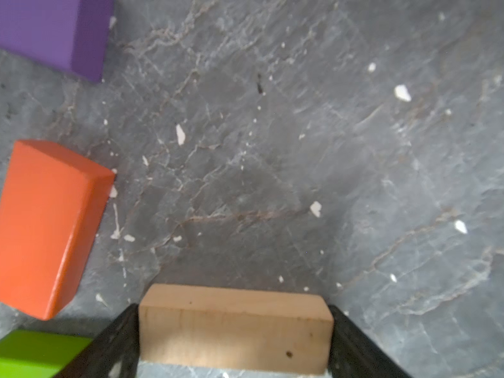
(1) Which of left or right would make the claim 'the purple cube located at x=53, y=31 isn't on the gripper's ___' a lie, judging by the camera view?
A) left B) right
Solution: A
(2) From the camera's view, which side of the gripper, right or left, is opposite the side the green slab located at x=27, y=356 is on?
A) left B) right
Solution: B
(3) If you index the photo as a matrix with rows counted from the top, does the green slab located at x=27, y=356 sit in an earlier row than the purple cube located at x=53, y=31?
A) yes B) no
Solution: B
